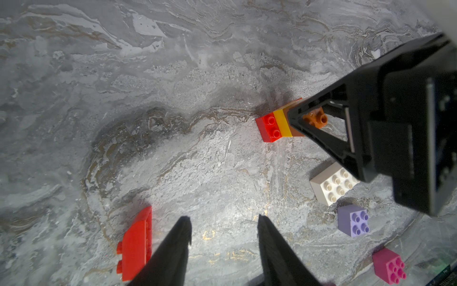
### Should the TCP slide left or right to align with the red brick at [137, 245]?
left

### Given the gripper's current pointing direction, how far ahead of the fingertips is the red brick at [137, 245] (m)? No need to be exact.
0.02m

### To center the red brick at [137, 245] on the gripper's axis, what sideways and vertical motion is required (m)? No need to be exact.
left: 0.08m, down: 0.06m

